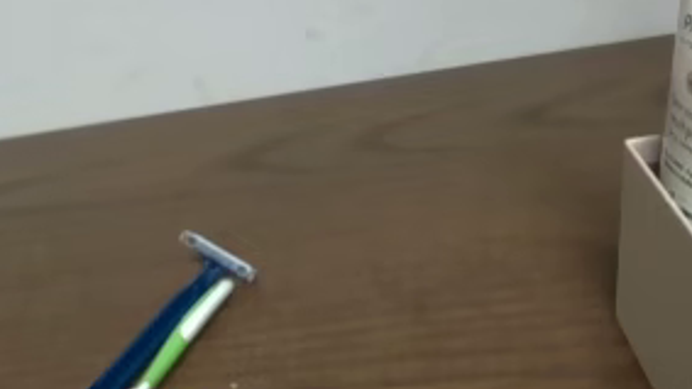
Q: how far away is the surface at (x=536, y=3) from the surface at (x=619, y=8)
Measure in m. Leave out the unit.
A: 0.069
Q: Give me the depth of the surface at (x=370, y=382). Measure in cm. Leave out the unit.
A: 34.6
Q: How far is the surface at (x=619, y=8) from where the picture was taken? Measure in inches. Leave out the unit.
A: 24.2
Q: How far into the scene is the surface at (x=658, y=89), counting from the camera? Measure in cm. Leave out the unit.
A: 55.2
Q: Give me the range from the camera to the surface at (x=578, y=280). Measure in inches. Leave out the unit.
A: 15.1
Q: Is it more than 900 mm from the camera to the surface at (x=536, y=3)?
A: no
